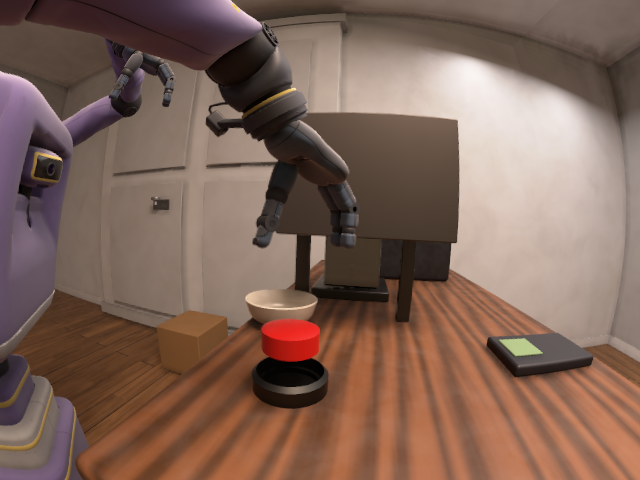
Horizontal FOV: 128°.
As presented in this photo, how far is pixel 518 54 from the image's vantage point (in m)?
1.615

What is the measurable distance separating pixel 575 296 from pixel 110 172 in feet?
13.850

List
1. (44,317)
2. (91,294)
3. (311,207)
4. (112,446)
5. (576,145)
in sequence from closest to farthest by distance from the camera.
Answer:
(112,446) < (311,207) < (576,145) < (44,317) < (91,294)

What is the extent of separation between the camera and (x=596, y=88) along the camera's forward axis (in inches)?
58.14

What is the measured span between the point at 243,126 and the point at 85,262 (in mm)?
3348

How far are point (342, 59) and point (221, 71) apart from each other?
2.073 metres

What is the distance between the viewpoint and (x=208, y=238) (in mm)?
1918

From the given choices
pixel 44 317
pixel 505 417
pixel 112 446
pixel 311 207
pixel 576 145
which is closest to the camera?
pixel 112 446

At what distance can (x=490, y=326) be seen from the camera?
1.813 ft

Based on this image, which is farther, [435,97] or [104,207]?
[104,207]

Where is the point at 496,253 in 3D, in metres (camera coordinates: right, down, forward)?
(1.265, 0.097, 1.780)

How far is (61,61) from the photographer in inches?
70.23

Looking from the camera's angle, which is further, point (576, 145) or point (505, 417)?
point (576, 145)

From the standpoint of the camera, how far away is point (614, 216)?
1547 mm

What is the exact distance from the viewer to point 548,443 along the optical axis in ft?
0.585

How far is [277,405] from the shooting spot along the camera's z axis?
0.293 metres

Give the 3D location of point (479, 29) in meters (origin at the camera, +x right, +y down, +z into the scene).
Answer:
(1.324, -1.748, 1.656)

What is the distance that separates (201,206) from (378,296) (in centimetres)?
161.6

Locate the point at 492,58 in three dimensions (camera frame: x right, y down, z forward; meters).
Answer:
(1.377, -1.449, 1.666)

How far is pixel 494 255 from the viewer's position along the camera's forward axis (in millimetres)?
1783

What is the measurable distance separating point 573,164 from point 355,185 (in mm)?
2337

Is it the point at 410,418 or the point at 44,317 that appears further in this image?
the point at 44,317

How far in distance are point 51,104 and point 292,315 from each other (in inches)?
166.41
